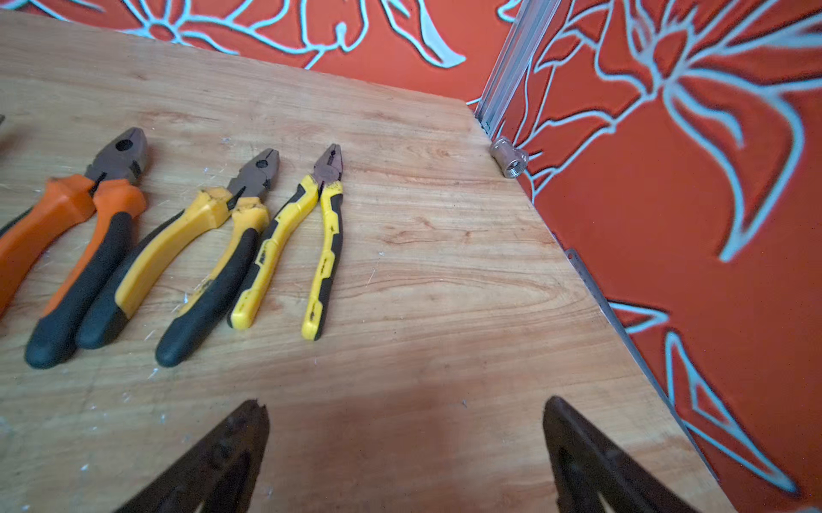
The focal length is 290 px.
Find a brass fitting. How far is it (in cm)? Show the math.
Location: (510, 157)
Endpoints: (493, 142), (523, 172)
Apparent size = √((523 − 493)² + (172 − 142)²) = 42 px
Real size ≈ 5.1 cm
Depth = focal length × real size ÷ apparent size = 290 × 5.1 ÷ 42 = 35.2 cm
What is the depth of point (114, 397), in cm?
13.0
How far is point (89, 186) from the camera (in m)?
0.175
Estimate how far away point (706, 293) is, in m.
0.247
